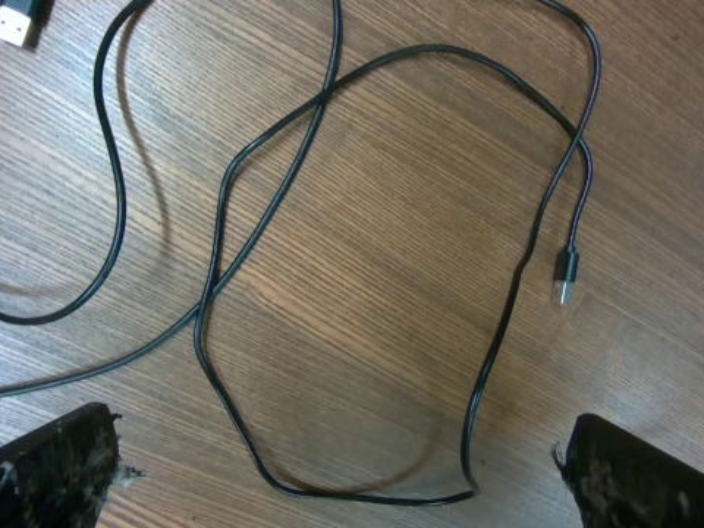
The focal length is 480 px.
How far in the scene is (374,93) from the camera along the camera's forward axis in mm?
239

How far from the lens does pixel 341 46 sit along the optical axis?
0.233 meters

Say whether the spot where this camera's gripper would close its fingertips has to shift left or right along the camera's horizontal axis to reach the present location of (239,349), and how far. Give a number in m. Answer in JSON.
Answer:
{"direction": "left", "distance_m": 0.056}

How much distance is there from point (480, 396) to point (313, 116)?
0.177m

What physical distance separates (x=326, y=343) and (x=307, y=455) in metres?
0.063

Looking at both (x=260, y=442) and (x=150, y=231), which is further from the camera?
(x=260, y=442)

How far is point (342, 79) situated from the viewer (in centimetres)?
23.4

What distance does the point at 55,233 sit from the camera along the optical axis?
0.221 metres

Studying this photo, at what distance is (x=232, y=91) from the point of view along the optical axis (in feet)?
0.745

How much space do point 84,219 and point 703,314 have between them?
35.2cm

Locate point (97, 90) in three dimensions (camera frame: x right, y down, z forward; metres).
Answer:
(-0.117, -0.080, 0.217)

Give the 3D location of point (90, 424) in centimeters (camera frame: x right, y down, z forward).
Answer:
(-4.8, 2.9, 8.6)

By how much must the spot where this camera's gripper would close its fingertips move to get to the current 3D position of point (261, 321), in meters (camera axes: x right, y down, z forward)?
(-0.044, -0.005, 0.148)

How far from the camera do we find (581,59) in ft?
0.841

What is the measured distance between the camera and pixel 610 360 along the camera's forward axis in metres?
0.282

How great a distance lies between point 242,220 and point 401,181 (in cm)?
8.3

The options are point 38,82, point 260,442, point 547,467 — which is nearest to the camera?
point 38,82

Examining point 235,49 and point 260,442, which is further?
point 260,442

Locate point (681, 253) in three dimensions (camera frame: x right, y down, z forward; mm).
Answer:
(196, -7, 282)

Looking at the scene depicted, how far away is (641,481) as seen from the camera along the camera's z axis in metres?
0.073

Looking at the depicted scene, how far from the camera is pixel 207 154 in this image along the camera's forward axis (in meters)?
0.229

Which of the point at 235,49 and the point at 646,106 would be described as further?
the point at 646,106

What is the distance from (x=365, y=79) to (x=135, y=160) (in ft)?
0.387

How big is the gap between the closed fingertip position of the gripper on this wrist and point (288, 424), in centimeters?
16.8

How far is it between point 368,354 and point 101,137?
169mm

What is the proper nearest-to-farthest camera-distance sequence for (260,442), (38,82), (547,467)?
(38,82) → (260,442) → (547,467)

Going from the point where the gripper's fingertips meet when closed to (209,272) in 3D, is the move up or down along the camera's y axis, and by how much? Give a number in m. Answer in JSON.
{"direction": "up", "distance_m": 0.030}
